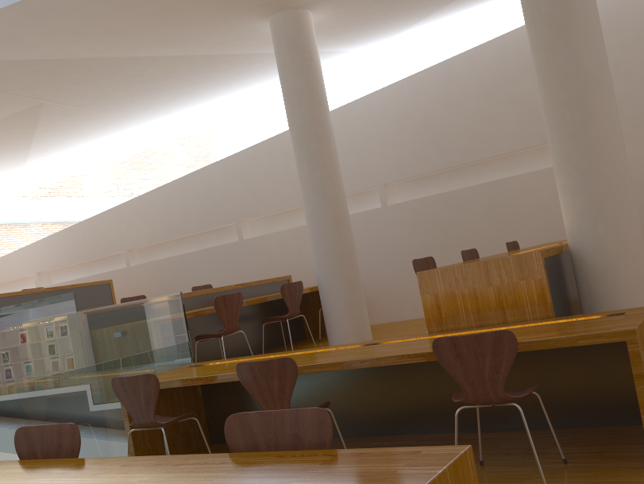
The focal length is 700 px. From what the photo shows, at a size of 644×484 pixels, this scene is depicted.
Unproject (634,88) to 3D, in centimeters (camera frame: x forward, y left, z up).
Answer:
(698, -308, 151)

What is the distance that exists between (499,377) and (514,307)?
1042 mm

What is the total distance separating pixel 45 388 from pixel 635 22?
6241 mm

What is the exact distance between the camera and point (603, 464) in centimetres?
315

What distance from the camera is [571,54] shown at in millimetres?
4203

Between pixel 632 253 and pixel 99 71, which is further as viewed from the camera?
pixel 99 71

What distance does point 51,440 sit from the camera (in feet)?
8.77

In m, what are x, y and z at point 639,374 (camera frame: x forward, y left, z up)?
(2.97, -1.34, -0.56)

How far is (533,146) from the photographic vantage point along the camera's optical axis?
24.8ft

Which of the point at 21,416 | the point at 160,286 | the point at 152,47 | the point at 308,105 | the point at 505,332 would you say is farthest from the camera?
the point at 160,286

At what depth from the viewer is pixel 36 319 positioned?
599 centimetres

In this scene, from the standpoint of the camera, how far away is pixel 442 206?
26.4 feet

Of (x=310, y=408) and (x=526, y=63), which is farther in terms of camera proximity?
(x=526, y=63)

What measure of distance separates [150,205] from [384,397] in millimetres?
6823

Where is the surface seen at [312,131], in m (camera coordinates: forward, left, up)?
(6.72, 0.09, 1.05)

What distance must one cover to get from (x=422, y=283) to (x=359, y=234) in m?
4.34

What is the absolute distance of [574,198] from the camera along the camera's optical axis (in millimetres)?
4246

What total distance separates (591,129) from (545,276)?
951mm

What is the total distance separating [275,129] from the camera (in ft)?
30.6

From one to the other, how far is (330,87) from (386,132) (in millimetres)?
1040

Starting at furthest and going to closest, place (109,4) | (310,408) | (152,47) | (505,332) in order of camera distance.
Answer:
(152,47) > (109,4) > (505,332) > (310,408)

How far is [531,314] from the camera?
397 cm
